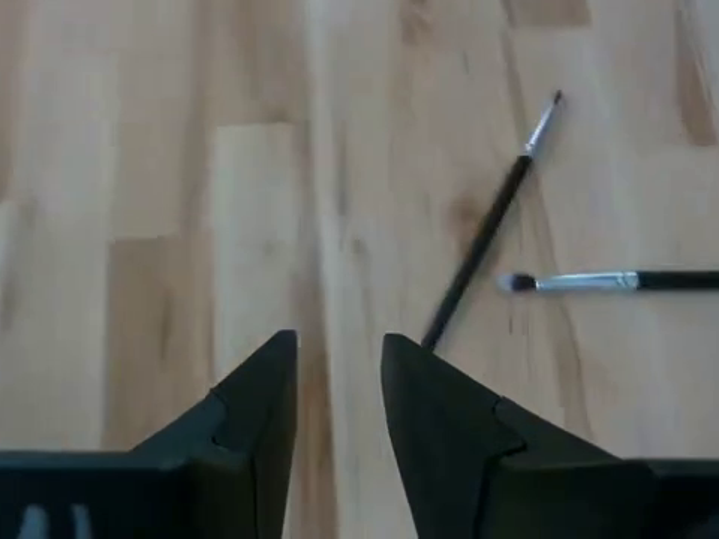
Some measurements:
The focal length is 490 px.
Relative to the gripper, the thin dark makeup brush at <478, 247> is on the right.
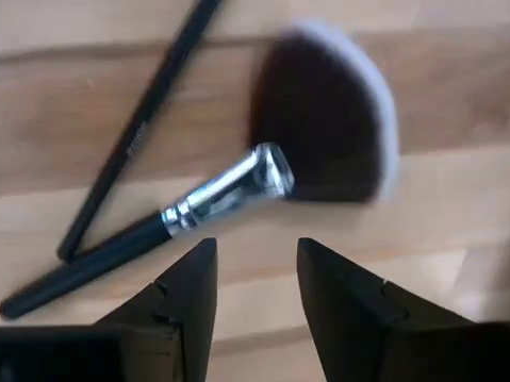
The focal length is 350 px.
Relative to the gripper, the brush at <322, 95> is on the right.
